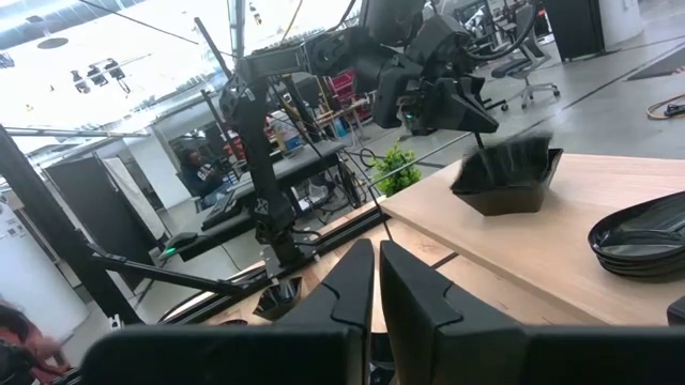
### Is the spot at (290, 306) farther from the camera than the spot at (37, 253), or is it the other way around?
spot at (37, 253)

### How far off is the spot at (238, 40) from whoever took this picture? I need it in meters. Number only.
3.99

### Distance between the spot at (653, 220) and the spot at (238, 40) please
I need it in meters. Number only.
4.40

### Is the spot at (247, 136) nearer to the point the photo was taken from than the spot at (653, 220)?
No

